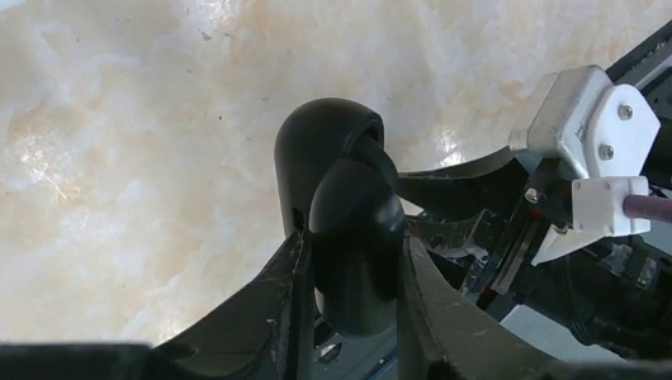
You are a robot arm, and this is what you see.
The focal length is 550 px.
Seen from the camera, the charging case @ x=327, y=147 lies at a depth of 133 millimetres.
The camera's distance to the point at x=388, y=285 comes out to 135 millimetres.
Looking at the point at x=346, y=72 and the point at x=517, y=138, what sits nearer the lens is the point at x=517, y=138.
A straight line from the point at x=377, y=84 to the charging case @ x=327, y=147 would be 208 millimetres long.
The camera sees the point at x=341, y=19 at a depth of 303 millimetres.
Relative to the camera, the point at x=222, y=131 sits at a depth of 284 millimetres.
